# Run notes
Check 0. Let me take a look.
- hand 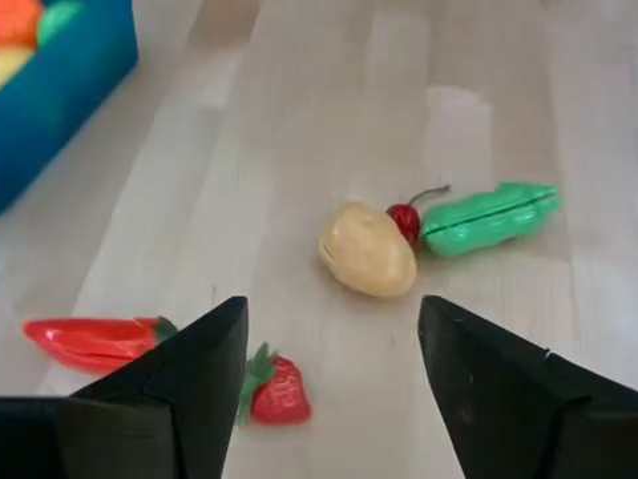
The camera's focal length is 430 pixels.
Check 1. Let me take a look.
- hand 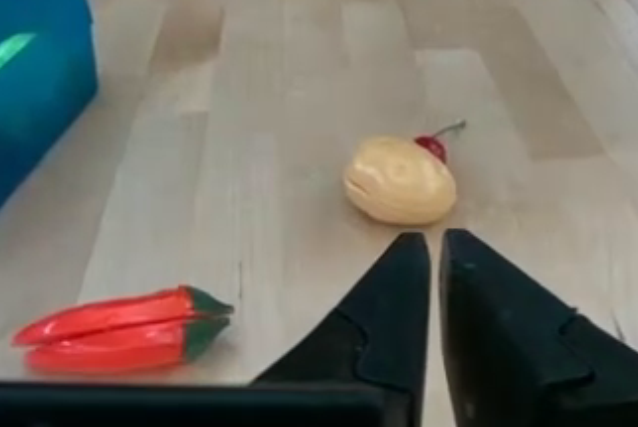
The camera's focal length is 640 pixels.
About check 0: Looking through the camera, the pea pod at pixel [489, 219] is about 9.4 inches away.
